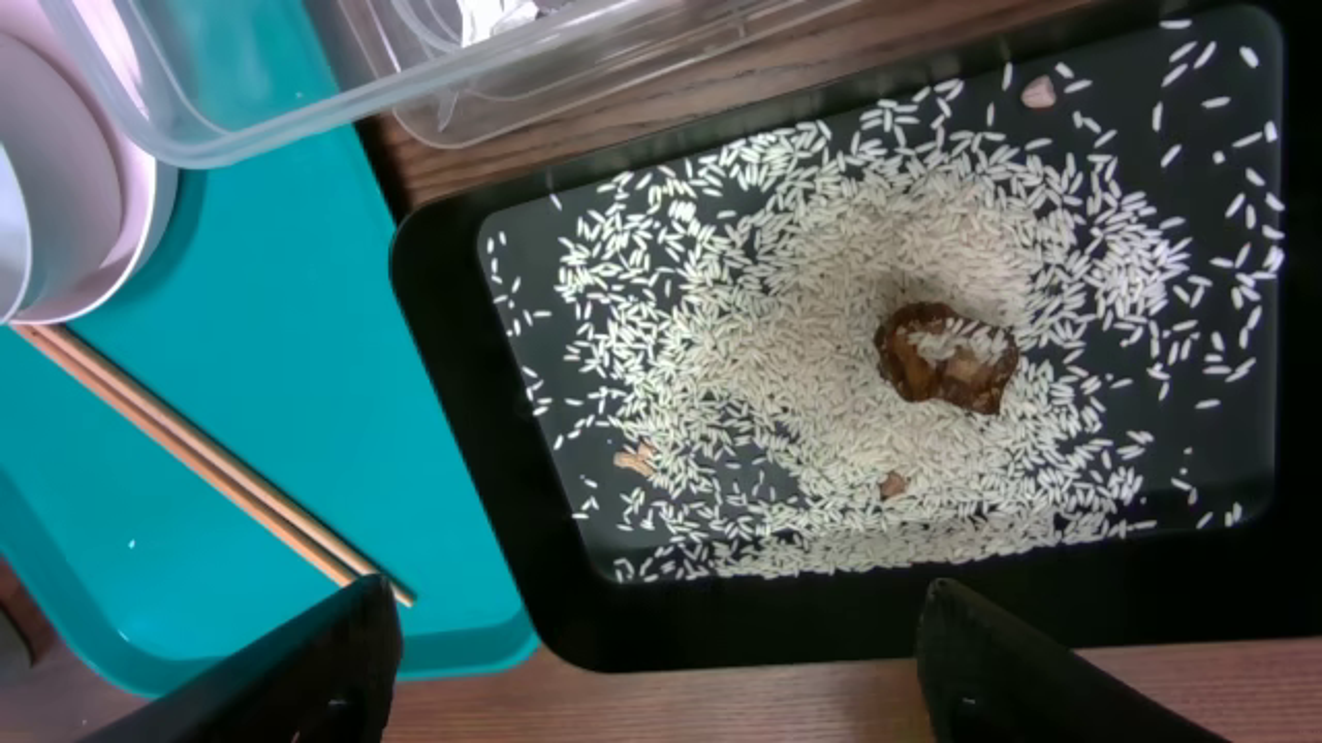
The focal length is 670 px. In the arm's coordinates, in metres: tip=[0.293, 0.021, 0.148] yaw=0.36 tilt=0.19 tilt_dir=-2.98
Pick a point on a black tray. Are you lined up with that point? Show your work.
Black tray: at (1201, 587)
Going straight down, the gripper lands at: (740, 306)
Offset right in the picture ≈ 0.158 m
Offset up in the picture ≈ -0.083 m
Picture right, in the arm's axes = (cos(yaw), sin(yaw)) = (cos(0.36), sin(0.36)) = (0.936, 0.352)
Picture up, in the arm's axes = (-sin(yaw), cos(yaw)) = (-0.352, 0.936)
Move = offset right · picture right + offset up · picture up = 0.158 · (0.936, 0.352) + (-0.083) · (-0.352, 0.936) = (0.177, -0.022) m
Target = tip + move = (0.293, 0.021) + (0.177, -0.022) = (0.470, -0.001) m
Distance to move = √(0.177² + (-0.022)²) = 0.178 m
Lined up (within 0.02 m)? 0.178 ≥ 0.02, so no
